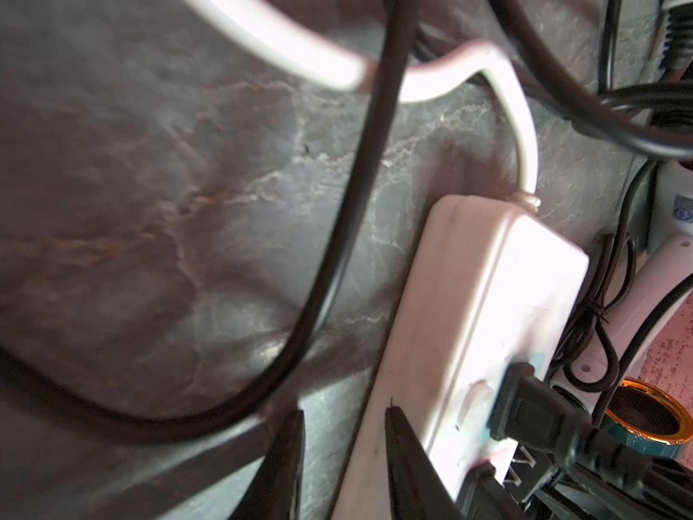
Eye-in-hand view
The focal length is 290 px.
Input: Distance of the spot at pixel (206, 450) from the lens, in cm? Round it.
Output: It's about 8 cm away.
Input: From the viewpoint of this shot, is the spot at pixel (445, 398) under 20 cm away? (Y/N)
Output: Y
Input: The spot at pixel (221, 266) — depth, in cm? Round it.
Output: Approximately 7 cm.
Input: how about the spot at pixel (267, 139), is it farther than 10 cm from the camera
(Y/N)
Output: N
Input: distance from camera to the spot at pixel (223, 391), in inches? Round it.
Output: The spot at pixel (223, 391) sits about 3 in away.
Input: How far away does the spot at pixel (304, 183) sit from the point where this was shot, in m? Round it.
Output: About 0.08 m.
